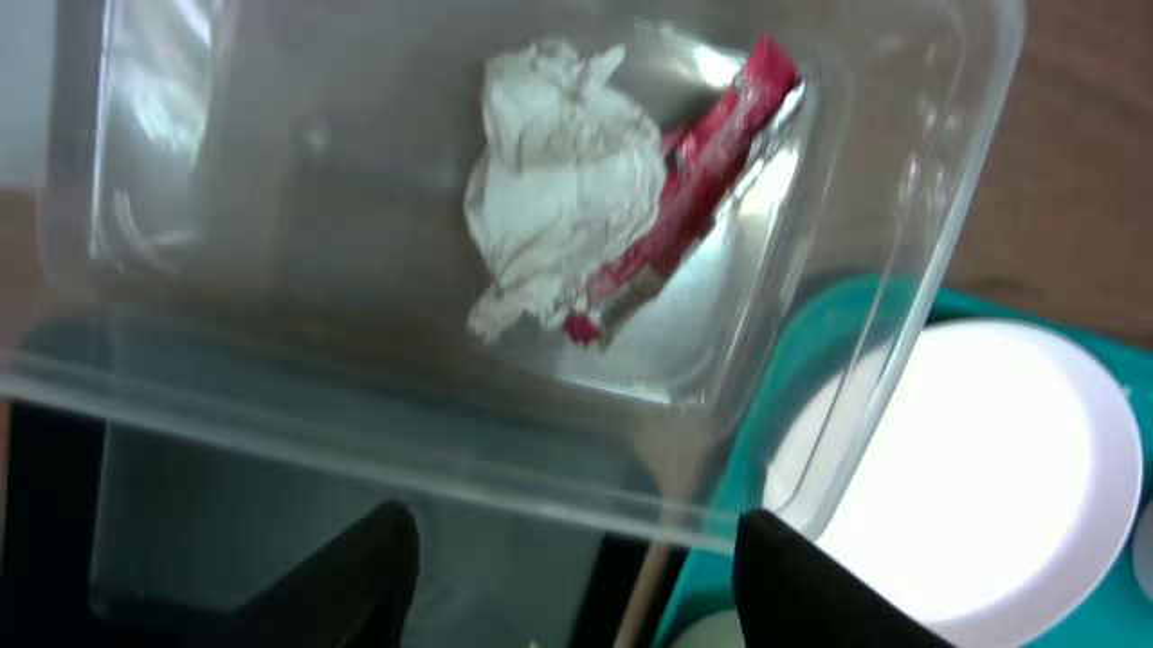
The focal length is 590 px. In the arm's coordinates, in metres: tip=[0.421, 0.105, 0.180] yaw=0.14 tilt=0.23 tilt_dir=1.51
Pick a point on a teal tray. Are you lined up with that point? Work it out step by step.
Teal tray: at (1110, 621)
Going straight down, the gripper lands at: (558, 323)
Error right in the picture ≈ 0.312 m
Error up in the picture ≈ -0.180 m
Picture right, in the arm's axes = (cos(yaw), sin(yaw)) = (cos(0.14), sin(0.14)) = (0.990, 0.140)
Picture up, in the arm's axes = (-sin(yaw), cos(yaw)) = (-0.140, 0.990)
Move = error right * picture right + error up * picture up = 0.312 * (0.990, 0.140) + (-0.180) * (-0.140, 0.990) = (0.334, -0.135) m
New position = tip + move = (0.421, 0.105) + (0.334, -0.135) = (0.755, -0.030) m
Length of the move = sqrt(0.334^2 + (-0.135)^2) = 0.360 m
Lined up (within 0.02 m)? 0.360 >= 0.02, so no
